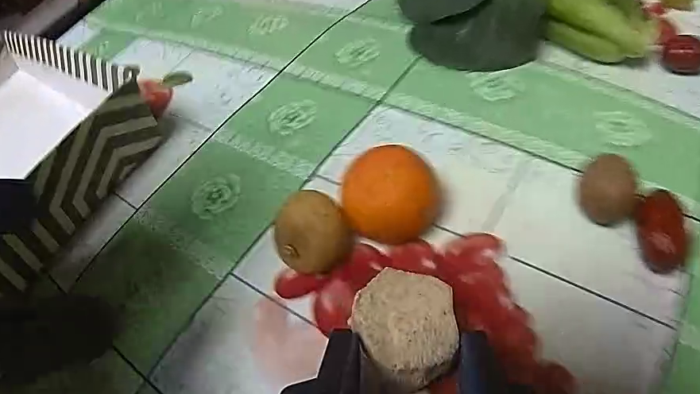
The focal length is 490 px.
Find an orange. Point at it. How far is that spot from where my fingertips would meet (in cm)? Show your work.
Where the fingertips would meet: pixel (409, 353), depth ≈ 12.9 cm
Orange: pixel (390, 197), depth ≈ 14.4 cm
Ahead = object depth − fingertip depth = 14.4 − 12.9 = 1.5 cm
Right of the fingertips ≈ -0.6 cm
Down from the fingertips ≈ -4.3 cm
Total distance = √(ahead² + right² + down²) = √(1.5² + (-0.6)² + (-4.3)²) = 4.6 cm
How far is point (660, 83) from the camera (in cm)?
20.4
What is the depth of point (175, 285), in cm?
15.5
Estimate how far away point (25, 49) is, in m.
0.241
